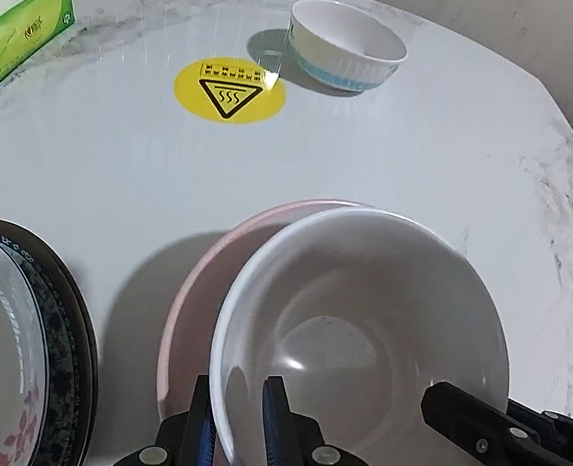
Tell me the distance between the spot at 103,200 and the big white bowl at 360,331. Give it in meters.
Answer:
0.183 m
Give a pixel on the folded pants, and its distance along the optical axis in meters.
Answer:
No folded pants in view, so I can't say.
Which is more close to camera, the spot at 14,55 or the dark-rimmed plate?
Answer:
the dark-rimmed plate
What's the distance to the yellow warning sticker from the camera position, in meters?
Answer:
0.300 m
